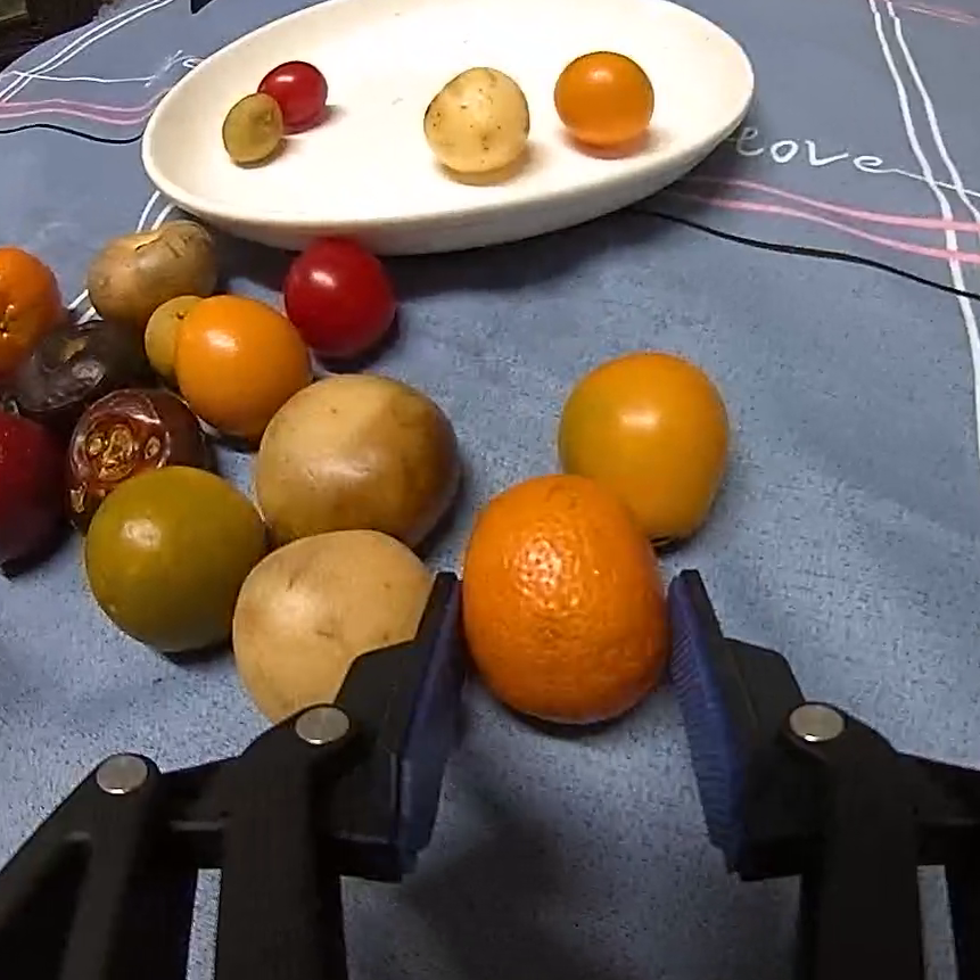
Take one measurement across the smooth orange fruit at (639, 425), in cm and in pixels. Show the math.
Real size ≈ 3.8 cm
Endpoints: (581, 377), (720, 492)
Apparent size = √((720 − 581)² + (492 − 377)²) = 180 px
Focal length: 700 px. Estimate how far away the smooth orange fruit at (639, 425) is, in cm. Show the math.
Depth = focal length × real size ÷ apparent size = 700 × 3.8 ÷ 180 = 14.8 cm
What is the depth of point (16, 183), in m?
0.276
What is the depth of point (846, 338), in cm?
19.4
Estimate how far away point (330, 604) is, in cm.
10.8
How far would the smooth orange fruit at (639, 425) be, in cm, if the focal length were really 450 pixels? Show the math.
Depth = focal length × real size ÷ apparent size = 450 × 3.8 ÷ 180 = 9.5 cm
